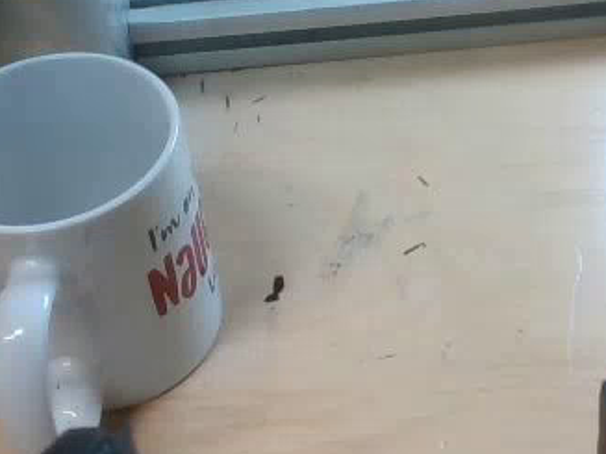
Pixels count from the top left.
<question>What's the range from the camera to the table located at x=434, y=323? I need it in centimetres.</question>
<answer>around 41.2 cm</answer>
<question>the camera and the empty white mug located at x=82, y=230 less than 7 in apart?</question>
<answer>no</answer>
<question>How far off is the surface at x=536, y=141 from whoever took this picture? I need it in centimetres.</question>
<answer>around 47.1 cm</answer>
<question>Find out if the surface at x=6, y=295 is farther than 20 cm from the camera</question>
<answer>yes</answer>
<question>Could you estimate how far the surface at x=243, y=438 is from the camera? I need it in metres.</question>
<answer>around 0.385 m</answer>
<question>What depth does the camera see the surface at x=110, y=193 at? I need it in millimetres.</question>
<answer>around 422 mm</answer>
